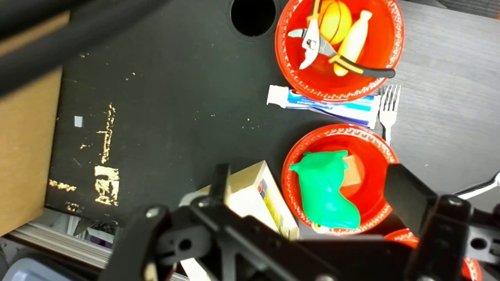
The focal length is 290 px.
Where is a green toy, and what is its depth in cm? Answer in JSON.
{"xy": [322, 191], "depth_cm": 37.9}
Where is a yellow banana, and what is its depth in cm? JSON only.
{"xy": [353, 41], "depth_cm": 40.1}
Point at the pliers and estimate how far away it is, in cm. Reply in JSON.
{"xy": [311, 42], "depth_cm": 40.0}
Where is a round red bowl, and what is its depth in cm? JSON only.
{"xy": [377, 31], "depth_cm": 41.1}
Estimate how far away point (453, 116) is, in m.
0.442
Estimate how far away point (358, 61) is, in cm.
44.2
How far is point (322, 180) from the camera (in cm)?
37.2
